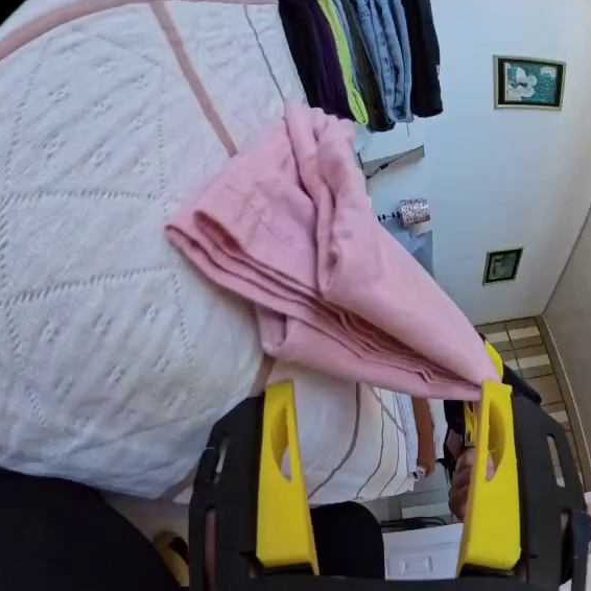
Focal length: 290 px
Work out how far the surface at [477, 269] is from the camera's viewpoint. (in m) 2.86 metres
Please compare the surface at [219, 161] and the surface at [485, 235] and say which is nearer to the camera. the surface at [219, 161]
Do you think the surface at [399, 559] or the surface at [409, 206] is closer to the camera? the surface at [399, 559]
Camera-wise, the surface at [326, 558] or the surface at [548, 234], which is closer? the surface at [326, 558]
